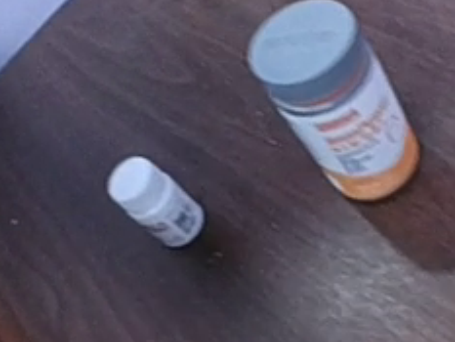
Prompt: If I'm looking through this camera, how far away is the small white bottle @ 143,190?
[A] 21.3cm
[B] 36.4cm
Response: B

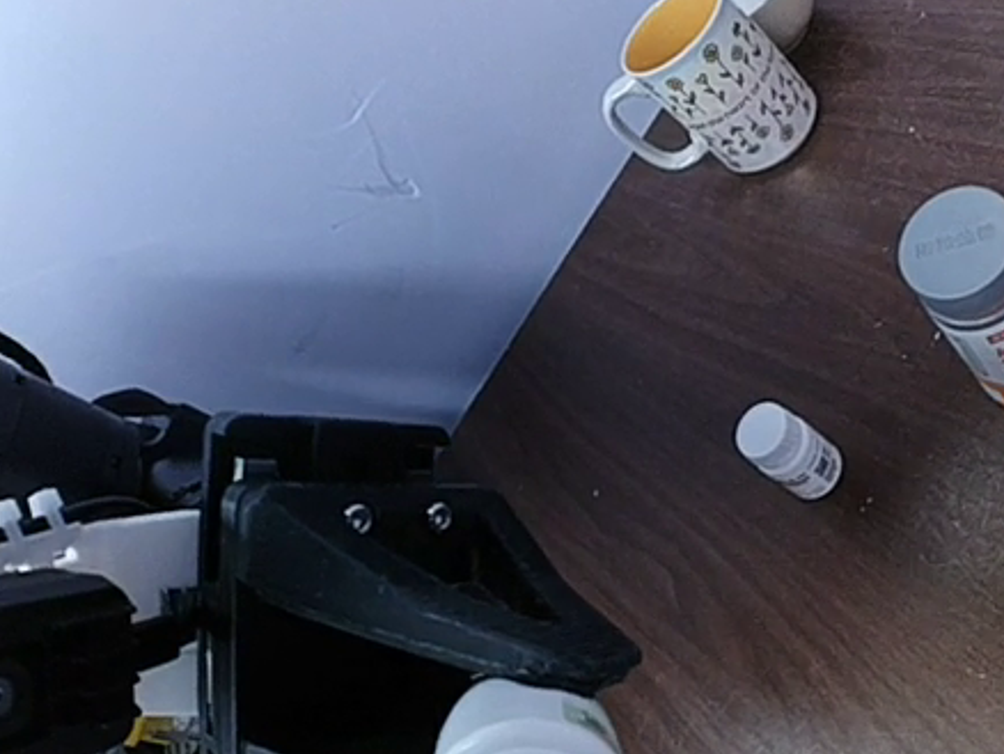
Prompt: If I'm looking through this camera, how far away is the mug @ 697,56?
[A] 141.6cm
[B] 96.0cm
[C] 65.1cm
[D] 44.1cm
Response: D

